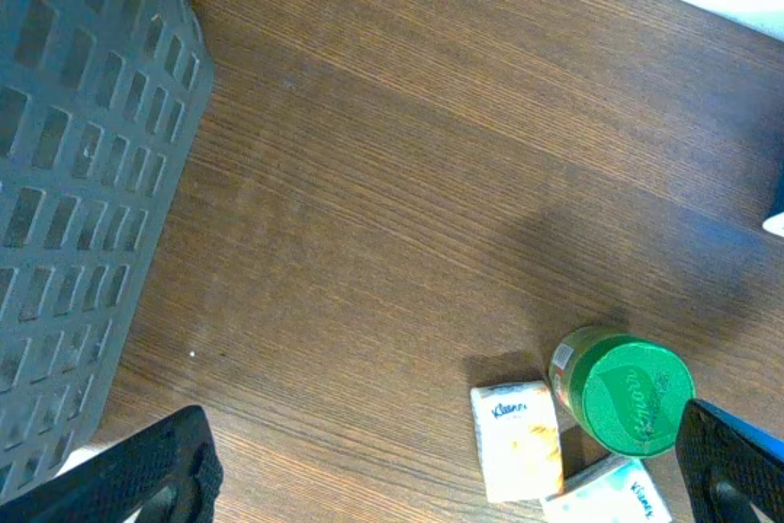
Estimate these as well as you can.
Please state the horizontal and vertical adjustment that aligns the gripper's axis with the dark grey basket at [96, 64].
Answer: left by 16.3 cm, then up by 5.9 cm
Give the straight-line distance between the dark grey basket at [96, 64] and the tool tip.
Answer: 23.9 cm
